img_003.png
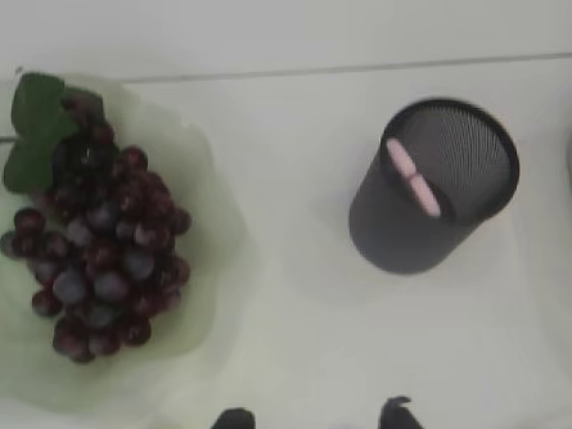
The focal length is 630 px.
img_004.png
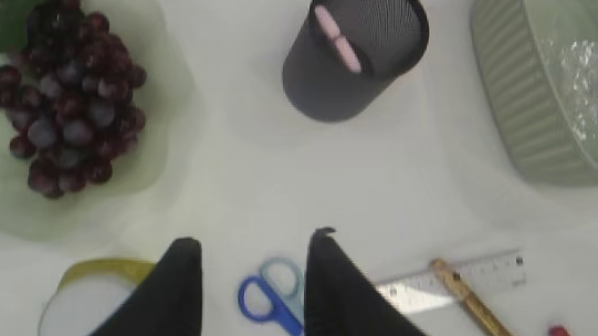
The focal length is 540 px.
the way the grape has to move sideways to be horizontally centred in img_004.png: right.
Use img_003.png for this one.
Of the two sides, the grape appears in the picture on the left.
